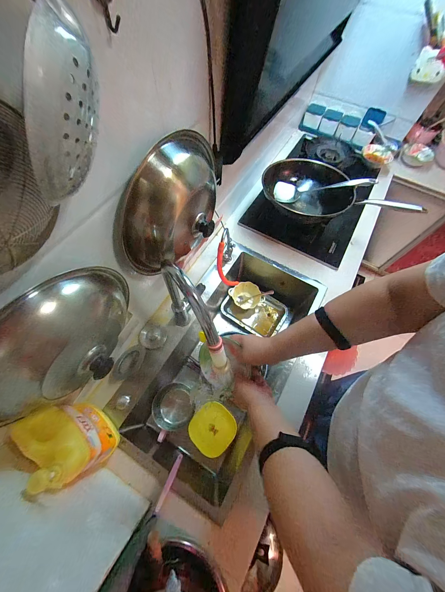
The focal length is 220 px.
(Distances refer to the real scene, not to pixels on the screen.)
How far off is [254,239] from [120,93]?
2.190 feet

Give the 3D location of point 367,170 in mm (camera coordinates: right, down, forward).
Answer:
(723, -624, 1104)

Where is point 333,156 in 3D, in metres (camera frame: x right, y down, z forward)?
(0.549, -0.689, 1.093)

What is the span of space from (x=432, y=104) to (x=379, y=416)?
67.53 inches

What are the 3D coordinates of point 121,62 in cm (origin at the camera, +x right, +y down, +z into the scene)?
(-13.1, -30.4, 28.8)

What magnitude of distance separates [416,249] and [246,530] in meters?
1.755

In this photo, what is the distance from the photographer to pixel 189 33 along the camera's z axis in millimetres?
382

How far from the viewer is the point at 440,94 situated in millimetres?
1145

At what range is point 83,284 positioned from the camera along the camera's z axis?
14.75 inches

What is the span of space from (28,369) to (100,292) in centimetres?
15.5

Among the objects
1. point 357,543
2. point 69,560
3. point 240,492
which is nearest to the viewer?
point 357,543

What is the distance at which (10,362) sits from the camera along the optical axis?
32.0 centimetres

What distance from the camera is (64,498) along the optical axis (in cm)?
37.9

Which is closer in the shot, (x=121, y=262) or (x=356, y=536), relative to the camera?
(x=356, y=536)

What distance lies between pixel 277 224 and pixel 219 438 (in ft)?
2.774

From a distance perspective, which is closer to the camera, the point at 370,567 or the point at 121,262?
the point at 370,567

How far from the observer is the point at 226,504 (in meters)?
0.534

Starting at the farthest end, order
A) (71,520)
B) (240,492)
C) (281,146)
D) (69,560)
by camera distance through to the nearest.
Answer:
(281,146) → (240,492) → (71,520) → (69,560)

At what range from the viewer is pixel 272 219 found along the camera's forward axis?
0.935 metres

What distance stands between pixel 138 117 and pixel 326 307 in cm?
46.9

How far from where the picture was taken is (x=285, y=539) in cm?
27.5

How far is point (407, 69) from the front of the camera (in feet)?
3.492

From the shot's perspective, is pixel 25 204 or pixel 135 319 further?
pixel 135 319
